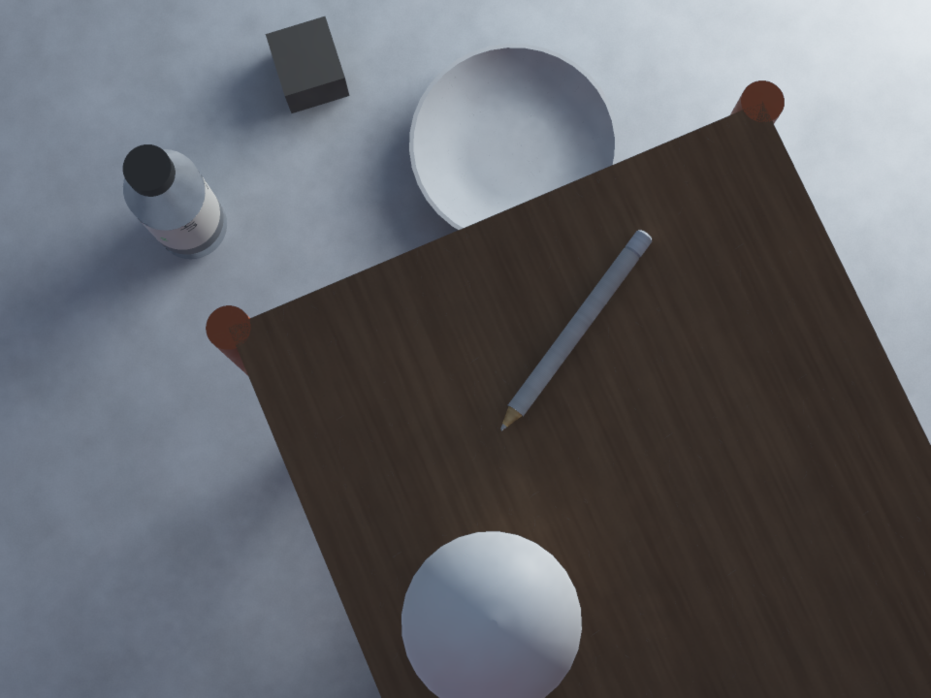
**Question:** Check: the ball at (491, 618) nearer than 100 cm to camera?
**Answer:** Yes.

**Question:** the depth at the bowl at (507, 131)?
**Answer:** Roughly 101.5 cm from the viewpoint.

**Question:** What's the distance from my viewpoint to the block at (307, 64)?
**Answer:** Somewhere near 98.8 cm.

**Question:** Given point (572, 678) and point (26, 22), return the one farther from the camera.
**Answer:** My answer is point (26, 22).

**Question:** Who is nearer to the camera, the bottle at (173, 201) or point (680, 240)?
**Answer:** I'd say point (680, 240).

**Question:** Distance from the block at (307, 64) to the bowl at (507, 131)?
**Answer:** That's roughly 15.0 cm.

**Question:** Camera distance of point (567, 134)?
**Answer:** 101.3 cm, roughly.

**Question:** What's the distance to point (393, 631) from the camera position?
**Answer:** 55.3 cm from the camera.

